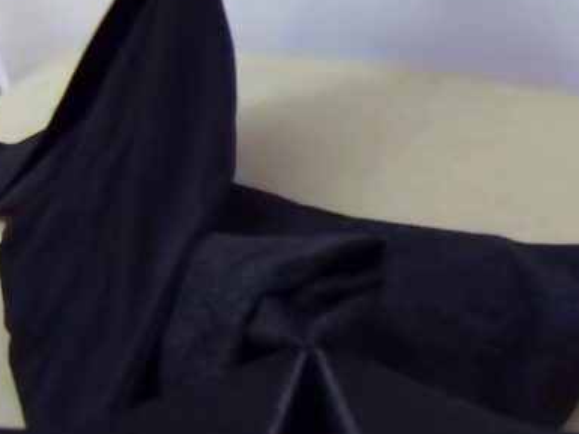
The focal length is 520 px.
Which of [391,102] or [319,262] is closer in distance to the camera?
[319,262]

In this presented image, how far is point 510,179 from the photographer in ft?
0.968

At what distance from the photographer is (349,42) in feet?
1.766

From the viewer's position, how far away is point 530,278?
0.177m

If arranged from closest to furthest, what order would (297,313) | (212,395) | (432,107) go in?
(212,395) → (297,313) → (432,107)

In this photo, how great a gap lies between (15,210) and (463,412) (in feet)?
1.248

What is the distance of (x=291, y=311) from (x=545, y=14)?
39.8 centimetres

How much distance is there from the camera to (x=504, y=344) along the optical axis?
0.160 m

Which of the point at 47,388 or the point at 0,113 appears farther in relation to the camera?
the point at 0,113

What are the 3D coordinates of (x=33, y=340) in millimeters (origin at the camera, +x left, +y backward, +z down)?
(143, -257, 68)

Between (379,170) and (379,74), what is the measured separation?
0.148 meters

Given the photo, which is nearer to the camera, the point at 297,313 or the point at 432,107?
the point at 297,313

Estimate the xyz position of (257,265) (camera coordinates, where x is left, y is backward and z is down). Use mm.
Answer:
(10, -158, 15)

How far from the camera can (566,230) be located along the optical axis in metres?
0.252

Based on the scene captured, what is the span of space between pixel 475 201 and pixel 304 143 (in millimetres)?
138

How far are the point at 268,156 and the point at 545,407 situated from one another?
0.263m

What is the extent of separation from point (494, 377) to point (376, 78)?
329 millimetres

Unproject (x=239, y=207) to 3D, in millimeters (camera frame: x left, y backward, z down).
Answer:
(29, -305, -5)

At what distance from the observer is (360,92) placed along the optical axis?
41.8 cm

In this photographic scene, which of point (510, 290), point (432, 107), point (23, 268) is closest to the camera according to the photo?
point (510, 290)

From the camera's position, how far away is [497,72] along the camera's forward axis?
1.520ft

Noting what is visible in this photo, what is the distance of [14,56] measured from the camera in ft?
3.218

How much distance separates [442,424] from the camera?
0.181 ft
